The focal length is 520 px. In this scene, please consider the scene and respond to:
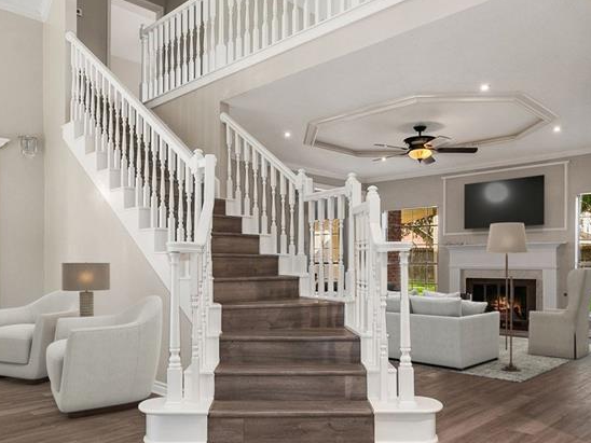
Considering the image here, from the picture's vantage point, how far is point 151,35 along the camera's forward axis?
6.55m

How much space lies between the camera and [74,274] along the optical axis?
13.6ft

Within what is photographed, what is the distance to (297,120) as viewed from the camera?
611 cm

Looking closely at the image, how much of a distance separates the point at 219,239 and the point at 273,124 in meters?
2.05

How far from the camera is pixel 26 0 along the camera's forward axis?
6.19 metres

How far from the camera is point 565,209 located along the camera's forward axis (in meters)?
8.08

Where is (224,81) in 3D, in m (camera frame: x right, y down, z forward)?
(-0.72, -1.40, 5.40)

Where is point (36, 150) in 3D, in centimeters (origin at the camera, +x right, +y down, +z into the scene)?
(-301, -80, 603)

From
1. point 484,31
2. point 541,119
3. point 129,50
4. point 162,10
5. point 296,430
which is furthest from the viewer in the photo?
point 129,50

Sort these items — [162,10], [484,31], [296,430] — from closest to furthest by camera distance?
[296,430], [484,31], [162,10]

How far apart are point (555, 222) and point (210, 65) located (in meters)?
5.87

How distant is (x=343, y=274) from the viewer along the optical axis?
4288 mm

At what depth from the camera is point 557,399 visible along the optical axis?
4016 mm

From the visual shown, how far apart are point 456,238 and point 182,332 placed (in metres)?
6.68

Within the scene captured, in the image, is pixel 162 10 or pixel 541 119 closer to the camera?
pixel 541 119

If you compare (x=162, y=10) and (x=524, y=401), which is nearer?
(x=524, y=401)

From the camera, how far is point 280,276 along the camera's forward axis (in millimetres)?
4685

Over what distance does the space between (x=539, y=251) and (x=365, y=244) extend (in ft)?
18.4

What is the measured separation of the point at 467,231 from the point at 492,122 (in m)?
3.13

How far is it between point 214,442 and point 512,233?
4.26 metres

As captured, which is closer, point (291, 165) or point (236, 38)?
point (236, 38)

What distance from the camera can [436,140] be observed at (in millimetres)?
7375

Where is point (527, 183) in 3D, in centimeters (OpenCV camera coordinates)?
(373, -57, 851)
